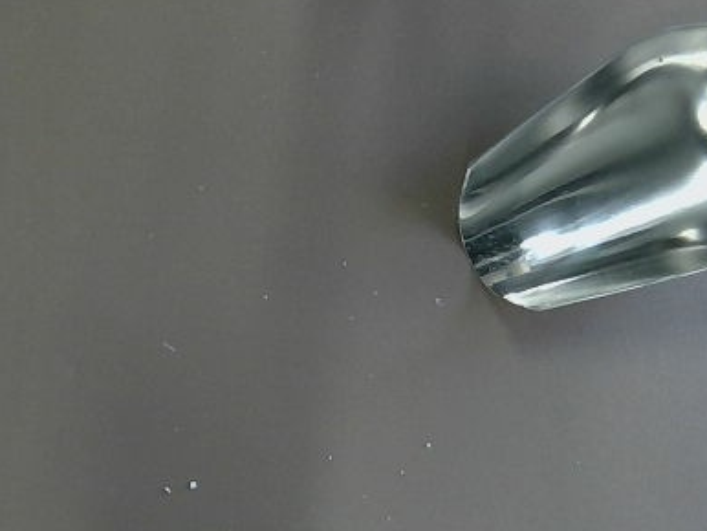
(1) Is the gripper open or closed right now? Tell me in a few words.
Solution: Can't tell, no jaws clearly visible
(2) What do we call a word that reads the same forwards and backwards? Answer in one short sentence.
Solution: It is called a palindrome.
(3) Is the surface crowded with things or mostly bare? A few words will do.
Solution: Mostly bare, with scattered specks
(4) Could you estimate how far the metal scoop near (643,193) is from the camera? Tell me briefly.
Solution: 35 centimetres, roughly.
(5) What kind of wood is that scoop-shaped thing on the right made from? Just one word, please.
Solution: Metal
